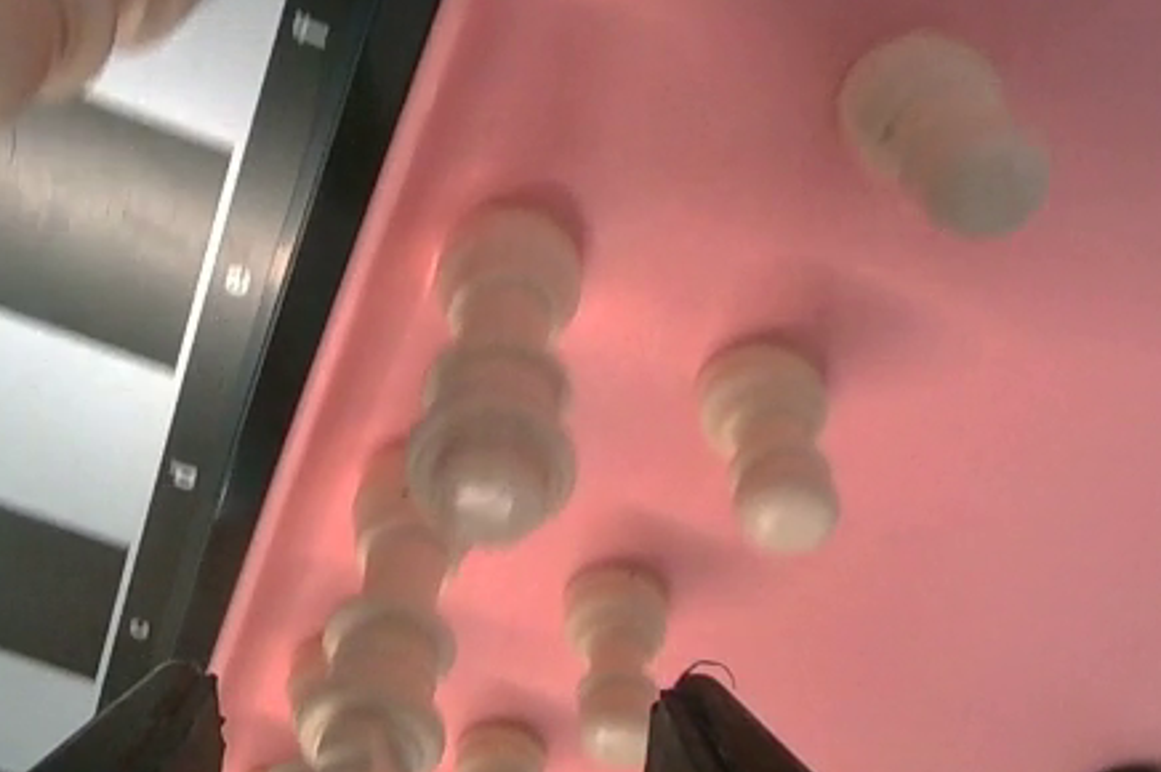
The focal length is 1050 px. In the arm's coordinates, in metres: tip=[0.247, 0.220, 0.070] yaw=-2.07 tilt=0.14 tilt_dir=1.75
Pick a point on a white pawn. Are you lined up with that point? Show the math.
White pawn: at (619, 600)
Going straight down, the gripper lands at: (485, 449)
Gap right in the picture ≈ 0.020 m
Gap up in the picture ≈ -0.030 m
Picture right, in the arm's axes = (cos(yaw), sin(yaw)) = (cos(-2.07), sin(-2.07)) = (-0.479, -0.878)
Picture up, in the arm's axes = (-sin(yaw), cos(yaw)) = (0.878, -0.479)
Move = gap right × picture right + gap up × picture up = 0.020 × (-0.479, -0.878) + (-0.030) × (0.878, -0.479) = (-0.036, -0.003) m
New position = tip + move = (0.247, 0.220) + (-0.036, -0.003) = (0.211, 0.217) m
Distance to move = √((-0.036)² + (-0.003)²) = 0.036 m
Lined up (within 0.02 m)? 0.036 ≥ 0.02, so no
